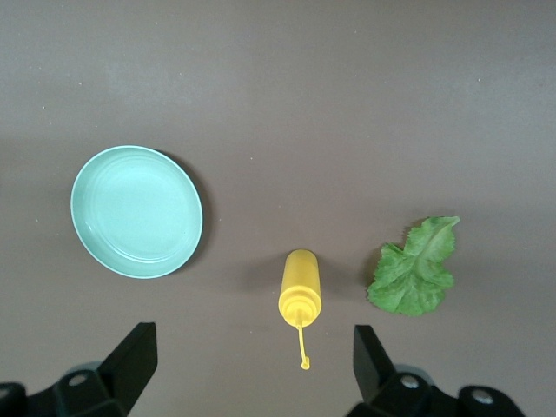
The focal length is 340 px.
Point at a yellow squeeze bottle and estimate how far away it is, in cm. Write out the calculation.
Position in the image: (300, 304)
Edge pixels: (279, 309), (321, 309)
Apparent size = 321 - 279 = 42 px
Physical size ≈ 4.0 cm
Depth = focal length · physical size / apparent size = 340 · 4.0 / 42 = 32.4 cm
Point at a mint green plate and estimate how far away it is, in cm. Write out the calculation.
Position in the image: (135, 203)
Edge pixels: (87, 162), (185, 261)
Apparent size = √((185 - 87)² + (261 - 162)²) = 139 px
Physical size ≈ 19.8 cm
Depth = focal length · physical size / apparent size = 340 · 19.8 / 139 = 48.4 cm
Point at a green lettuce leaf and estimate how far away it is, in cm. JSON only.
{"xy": [412, 280], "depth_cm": 48.6}
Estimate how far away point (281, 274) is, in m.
0.513
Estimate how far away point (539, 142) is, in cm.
44.0
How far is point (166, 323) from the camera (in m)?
0.549
